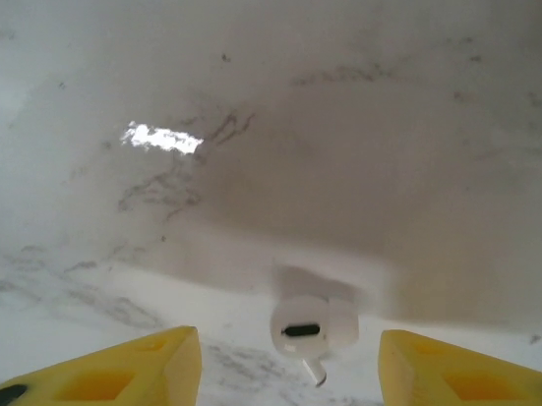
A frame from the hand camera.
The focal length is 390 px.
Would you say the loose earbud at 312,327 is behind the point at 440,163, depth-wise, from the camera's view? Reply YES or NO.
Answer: YES
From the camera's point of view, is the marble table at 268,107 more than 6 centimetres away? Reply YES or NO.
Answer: YES
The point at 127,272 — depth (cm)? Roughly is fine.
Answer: It's roughly 11 centimetres from the lens.
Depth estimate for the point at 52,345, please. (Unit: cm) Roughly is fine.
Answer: Maybe 14 centimetres.
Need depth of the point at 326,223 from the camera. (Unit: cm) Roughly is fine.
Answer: About 9 centimetres.
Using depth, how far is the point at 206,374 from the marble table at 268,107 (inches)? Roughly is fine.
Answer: ~4 inches
